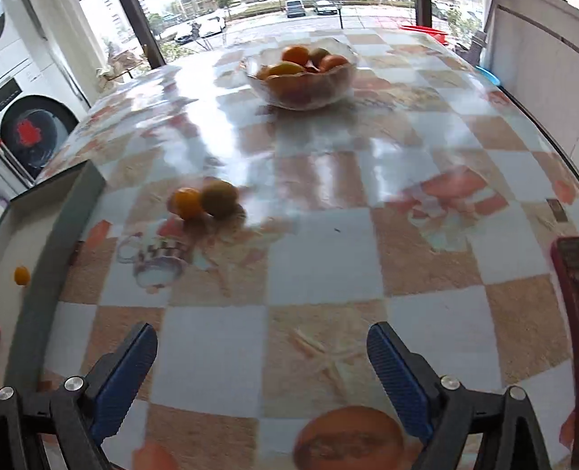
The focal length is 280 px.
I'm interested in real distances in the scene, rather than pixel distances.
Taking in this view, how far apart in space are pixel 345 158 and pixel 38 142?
128.5cm

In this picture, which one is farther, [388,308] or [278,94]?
[278,94]

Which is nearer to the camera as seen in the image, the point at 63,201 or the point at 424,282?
the point at 424,282

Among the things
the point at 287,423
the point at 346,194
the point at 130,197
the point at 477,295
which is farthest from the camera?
the point at 130,197

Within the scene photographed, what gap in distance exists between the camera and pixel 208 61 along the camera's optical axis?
454 mm

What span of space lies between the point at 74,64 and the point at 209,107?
1649 millimetres

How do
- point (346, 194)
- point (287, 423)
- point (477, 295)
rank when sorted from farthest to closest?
point (346, 194), point (477, 295), point (287, 423)

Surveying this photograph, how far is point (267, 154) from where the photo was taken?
0.761ft

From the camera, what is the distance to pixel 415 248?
0.517 ft

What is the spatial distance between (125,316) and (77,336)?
0.052 metres

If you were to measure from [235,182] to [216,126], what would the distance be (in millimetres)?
105

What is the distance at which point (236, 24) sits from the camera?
2627 millimetres

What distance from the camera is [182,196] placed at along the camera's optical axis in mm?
189

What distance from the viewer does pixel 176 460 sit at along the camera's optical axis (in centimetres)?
10.0

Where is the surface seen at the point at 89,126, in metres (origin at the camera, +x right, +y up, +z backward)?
(-0.390, 0.225, -0.412)

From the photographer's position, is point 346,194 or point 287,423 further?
point 346,194

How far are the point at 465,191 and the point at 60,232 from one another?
33.9 cm

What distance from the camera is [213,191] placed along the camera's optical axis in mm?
184

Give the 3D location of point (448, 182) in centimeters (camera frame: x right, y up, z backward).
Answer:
(12.3, 4.1, -18.5)

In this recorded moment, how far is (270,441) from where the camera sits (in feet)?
0.348

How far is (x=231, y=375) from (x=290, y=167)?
0.158m

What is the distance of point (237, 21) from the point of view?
8.788 ft

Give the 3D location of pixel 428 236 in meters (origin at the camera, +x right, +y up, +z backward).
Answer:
(0.089, 0.000, -0.161)
